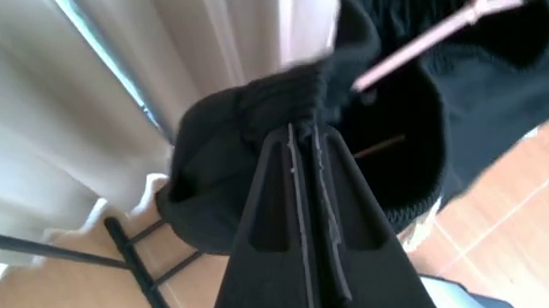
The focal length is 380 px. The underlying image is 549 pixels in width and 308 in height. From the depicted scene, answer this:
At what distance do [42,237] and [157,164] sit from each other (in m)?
0.431

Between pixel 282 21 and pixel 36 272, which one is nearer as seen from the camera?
pixel 282 21

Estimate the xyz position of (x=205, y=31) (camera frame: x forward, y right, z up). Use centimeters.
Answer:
(85.0, -15.5, 27.4)

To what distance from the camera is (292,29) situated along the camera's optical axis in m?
1.202

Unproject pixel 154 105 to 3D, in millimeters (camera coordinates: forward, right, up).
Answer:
(943, -299, 122)

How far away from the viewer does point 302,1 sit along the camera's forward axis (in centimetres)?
109.2

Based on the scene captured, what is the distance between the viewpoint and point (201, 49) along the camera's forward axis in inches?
35.91

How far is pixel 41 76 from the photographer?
0.730 m

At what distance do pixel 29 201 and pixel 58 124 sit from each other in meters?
0.299

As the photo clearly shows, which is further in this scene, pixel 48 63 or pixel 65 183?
pixel 65 183

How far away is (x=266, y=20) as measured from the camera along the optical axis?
99.0cm

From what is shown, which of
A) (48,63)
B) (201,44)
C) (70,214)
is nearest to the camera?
(48,63)

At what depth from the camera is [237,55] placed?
1136mm

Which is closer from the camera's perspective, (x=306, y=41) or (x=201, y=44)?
(x=201, y=44)

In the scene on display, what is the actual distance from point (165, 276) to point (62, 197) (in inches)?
15.78

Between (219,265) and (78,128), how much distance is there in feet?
2.050

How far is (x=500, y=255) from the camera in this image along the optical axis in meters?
1.234

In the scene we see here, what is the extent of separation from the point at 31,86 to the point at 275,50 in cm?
63.1

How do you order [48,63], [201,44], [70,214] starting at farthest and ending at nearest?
[70,214] > [201,44] > [48,63]

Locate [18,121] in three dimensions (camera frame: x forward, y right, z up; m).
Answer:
(0.719, -0.490, 0.062)

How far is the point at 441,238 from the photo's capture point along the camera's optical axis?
1258 millimetres

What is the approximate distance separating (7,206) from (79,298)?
455 millimetres

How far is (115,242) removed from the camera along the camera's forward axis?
4.142 feet
